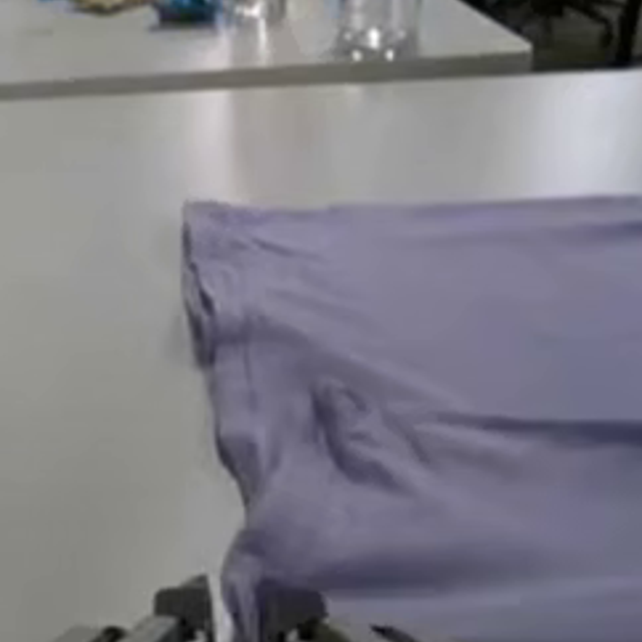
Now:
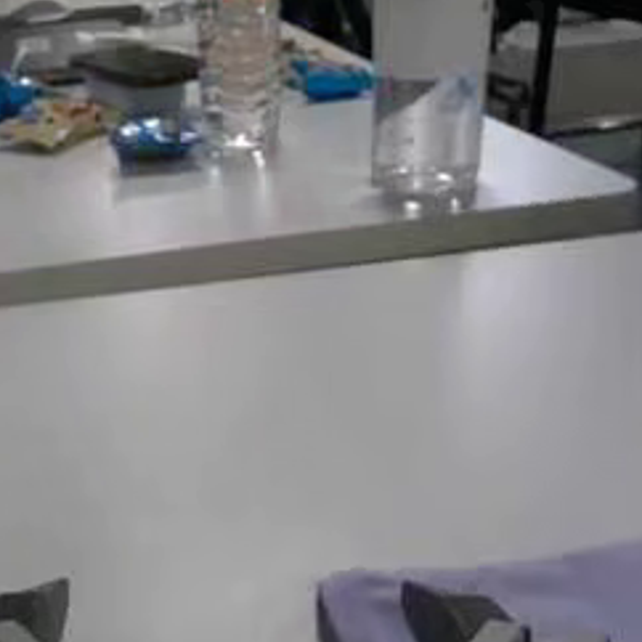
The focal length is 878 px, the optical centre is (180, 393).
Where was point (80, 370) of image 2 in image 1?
[94, 132]
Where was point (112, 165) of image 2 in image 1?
[154, 23]
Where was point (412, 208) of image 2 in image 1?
[357, 55]
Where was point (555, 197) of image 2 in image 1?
[467, 52]
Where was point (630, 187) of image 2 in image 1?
[526, 48]
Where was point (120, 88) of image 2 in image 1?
out of view
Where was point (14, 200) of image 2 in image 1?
[74, 42]
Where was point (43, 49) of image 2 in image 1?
out of view
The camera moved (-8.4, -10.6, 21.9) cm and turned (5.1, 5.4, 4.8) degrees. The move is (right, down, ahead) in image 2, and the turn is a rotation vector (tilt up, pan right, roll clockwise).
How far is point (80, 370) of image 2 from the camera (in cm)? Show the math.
Same point in image 1: (94, 132)
Lens distortion: small
Without the rotation = (94, 132) rotated by (-5.1, -5.4, -4.8) degrees = (-6, 223)
Parallax in y = 223 − 370 = -147 px
Pixels from centre = 223 − 393 = -170 px
Depth = (focal length × move down − pixels from centre × move ahead) / parallax = (878 × (-10.6) − (-170) × 21.9) / (-147) = (-9306.8 − (-3723)) / (-147) = -5583.8 / (-147) = 38.0 cm
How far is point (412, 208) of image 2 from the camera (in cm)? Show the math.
Same point in image 1: (357, 55)
Lens distortion: small
Without the rotation = (357, 55) rotated by (-5.1, -5.4, -4.8) degrees = (244, 136)
Parallax in x = 244 − 412 = -168 px
Pixels from centre = 244 − 180 = 64 px
Depth = (focal length × move right − pixels from centre × move ahead) / parallax = (878 × (-8.4) − 64 × 21.9) / (-168) = (-7375.2 − 1401.6) / (-168) = -8776.8 / (-168) = 52.2 cm
